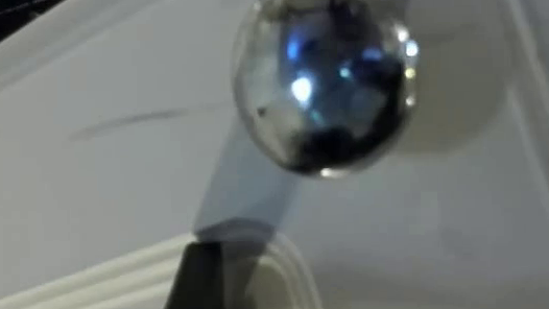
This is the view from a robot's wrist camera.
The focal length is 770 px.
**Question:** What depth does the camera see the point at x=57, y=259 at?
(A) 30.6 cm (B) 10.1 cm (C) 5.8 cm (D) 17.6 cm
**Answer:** D

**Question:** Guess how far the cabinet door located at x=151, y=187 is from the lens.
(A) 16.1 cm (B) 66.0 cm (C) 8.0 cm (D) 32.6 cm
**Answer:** A

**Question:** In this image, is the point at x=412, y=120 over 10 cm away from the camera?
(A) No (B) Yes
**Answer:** B

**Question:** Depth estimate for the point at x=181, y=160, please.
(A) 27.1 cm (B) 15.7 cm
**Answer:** B

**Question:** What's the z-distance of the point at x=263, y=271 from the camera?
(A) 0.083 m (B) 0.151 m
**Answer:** B

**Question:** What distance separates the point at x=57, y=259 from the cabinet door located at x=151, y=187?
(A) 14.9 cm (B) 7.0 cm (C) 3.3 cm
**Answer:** C

